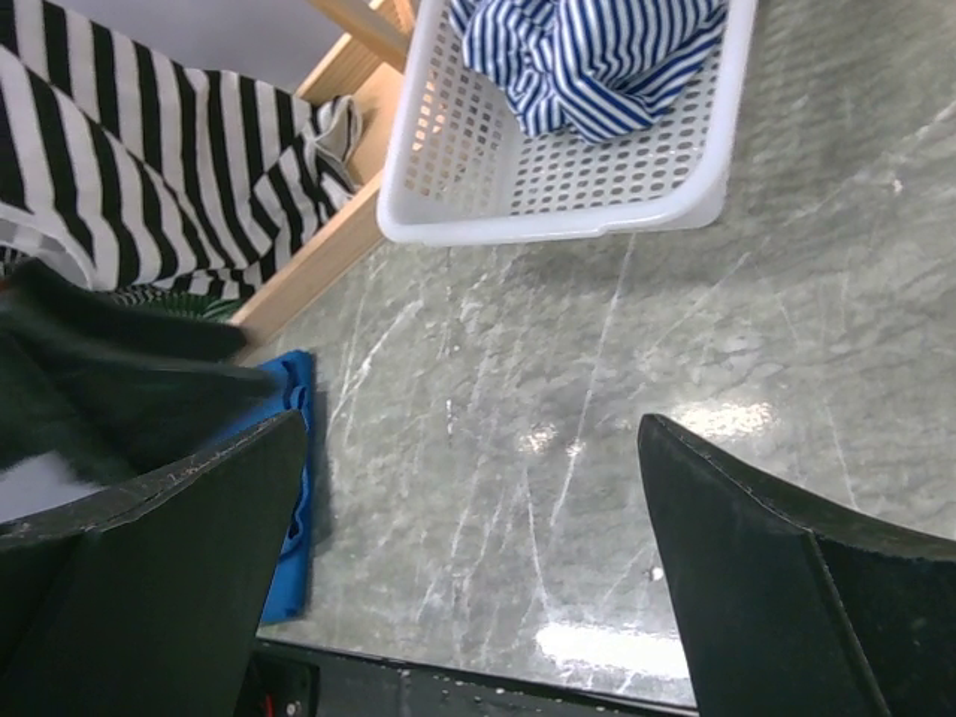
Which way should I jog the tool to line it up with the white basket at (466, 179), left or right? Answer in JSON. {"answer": "left"}
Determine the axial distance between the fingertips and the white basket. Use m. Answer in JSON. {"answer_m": 0.339}
